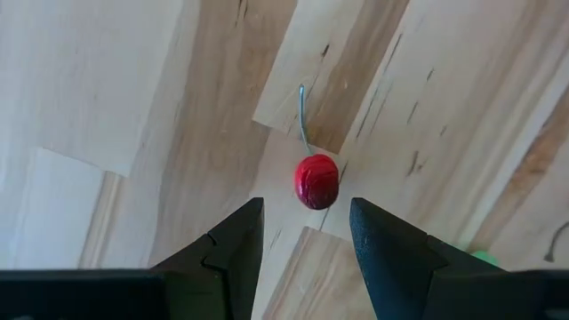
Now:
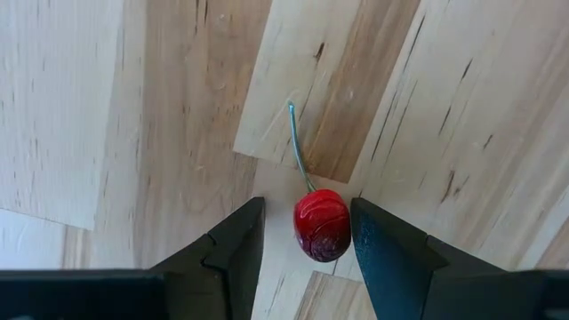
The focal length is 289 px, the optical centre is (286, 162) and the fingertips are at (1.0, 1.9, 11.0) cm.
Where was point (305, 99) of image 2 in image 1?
[311, 85]
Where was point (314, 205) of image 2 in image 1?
[312, 164]
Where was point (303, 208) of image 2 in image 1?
[303, 165]
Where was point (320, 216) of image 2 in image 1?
[317, 171]
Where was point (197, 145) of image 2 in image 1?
[225, 113]
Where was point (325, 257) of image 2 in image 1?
[318, 205]
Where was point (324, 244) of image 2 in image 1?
[318, 193]
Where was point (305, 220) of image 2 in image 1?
[304, 174]
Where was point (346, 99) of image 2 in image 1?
[341, 88]
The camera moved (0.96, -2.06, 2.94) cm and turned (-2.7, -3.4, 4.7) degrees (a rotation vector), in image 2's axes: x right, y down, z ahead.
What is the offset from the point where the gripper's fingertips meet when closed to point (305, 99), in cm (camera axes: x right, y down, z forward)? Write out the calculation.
Match in image 1: (311, 85)
Lens distortion: small
Without the rotation = (311, 85) rotated by (2.7, 3.4, -4.7) degrees = (322, 67)
Shift in y = 67 - 99 = -32 px
Pixels from centre = 67 - 162 = -95 px
Depth = (focal length * move down - pixels from centre * move ahead) / shift = (289 * (-2.06) - (-95) * 2.94) / (-32) = (-595.34 - (-279.3)) / (-32) = -316.04 / (-32) = 9.9 cm
Right of the camera = (x - centre x) * depth / focal length = (305 - 286) * 9.9 / 289 = 0.7 cm
Down from the camera = (y - centre y) * depth / focal length = (99 - 162) * 9.9 / 289 = -2.2 cm
Offset = (right, down, depth) - fingertips = (0.7, -2.2, 9.9) - (1.0, 1.9, 11.0) = (-0.3, -4.1, -1.1) cm
Would closing now pinch that exact spot? no
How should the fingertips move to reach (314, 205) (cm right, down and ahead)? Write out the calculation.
Match in image 1: (312, 164)
Lens distortion: small
Without the rotation = (312, 164) rotated by (2.7, 3.4, -4.7) degrees = (329, 147)
Shift in y = 147 - 205 = -58 px
Pixels from centre = 147 - 162 = -15 px
Depth = (focal length * move down - pixels from centre * move ahead) / shift = (289 * (-2.06) - (-15) * 2.94) / (-58) = (-595.34 - (-44.1)) / (-58) = -551.24 / (-58) = 9.5 cm
Right of the camera = (x - centre x) * depth / focal length = (314 - 286) * 9.5 / 289 = 0.9 cm
Down from the camera = (y - centre y) * depth / focal length = (205 - 162) * 9.5 / 289 = 1.4 cm
Offset = (right, down, depth) - fingertips = (0.9, 1.4, 9.5) - (1.0, 1.9, 11.0) = (-0.1, -0.5, -1.5) cm
Would closing now pinch that exact spot? yes
